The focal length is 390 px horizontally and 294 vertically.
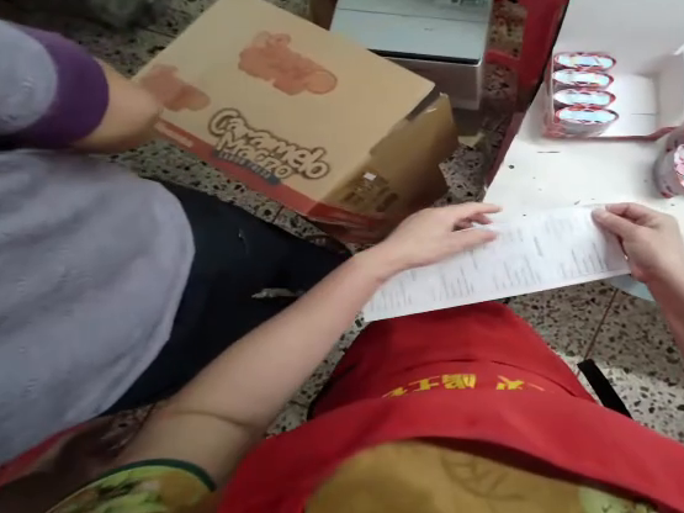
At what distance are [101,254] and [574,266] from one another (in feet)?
1.32

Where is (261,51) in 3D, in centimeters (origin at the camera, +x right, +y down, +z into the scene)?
(-11.7, -39.8, 58.4)

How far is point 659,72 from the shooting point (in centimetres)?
43.5

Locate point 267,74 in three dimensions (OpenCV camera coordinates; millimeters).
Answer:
(-108, -350, 585)

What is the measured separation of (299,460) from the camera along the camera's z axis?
0.20 meters

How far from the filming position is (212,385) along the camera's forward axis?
36.2cm

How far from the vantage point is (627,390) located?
1052 mm

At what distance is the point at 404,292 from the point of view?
1.463 feet

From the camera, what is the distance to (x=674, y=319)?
0.959 ft

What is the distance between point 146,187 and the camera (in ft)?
1.39

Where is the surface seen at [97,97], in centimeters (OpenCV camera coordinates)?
(-14.5, -13.3, 28.4)

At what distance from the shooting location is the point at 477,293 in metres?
0.41

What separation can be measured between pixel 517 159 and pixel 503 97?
0.75m

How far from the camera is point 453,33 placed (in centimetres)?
67.8
